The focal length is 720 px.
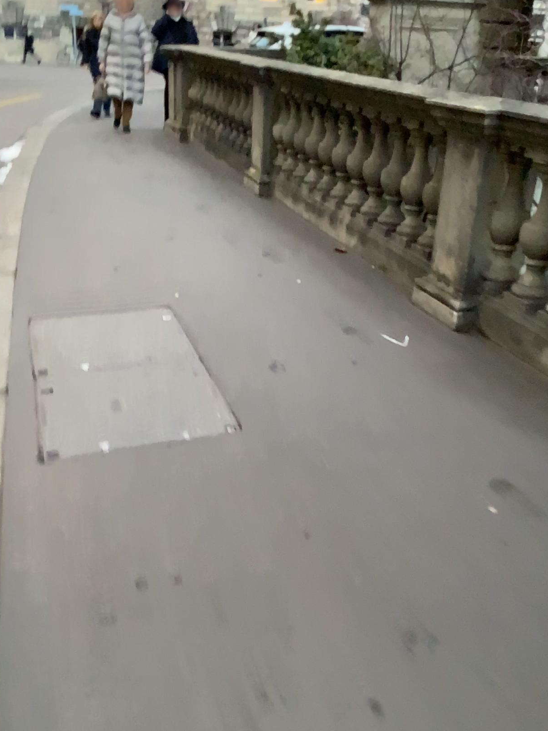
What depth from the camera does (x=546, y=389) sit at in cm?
307

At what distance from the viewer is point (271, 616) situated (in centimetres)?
183

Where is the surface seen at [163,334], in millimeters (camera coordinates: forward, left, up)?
(3477, 537, 149)

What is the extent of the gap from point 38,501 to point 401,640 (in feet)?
3.86

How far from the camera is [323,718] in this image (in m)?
1.56

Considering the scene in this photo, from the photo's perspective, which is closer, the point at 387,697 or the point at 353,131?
the point at 387,697

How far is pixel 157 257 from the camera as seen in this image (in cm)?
453

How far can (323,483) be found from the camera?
2374 mm

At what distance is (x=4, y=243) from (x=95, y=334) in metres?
1.80

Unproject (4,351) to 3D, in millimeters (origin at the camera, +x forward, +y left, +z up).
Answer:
(3269, 1239, 63)

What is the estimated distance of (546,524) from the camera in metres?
2.22

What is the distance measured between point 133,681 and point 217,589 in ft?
1.14

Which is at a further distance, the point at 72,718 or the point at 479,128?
the point at 479,128

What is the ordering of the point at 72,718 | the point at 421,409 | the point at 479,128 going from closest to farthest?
the point at 72,718
the point at 421,409
the point at 479,128

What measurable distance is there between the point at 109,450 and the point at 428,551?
1.14 m

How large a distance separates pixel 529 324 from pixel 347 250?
1.71 meters

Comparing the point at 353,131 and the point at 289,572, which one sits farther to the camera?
the point at 353,131

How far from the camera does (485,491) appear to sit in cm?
237

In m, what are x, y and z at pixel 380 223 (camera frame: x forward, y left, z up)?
(4.62, -0.69, 0.92)

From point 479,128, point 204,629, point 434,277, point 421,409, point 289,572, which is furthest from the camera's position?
point 434,277

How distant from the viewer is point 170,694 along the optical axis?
1606 millimetres

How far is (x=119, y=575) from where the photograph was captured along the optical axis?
1.94 meters

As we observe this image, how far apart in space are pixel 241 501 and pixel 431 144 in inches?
99.3
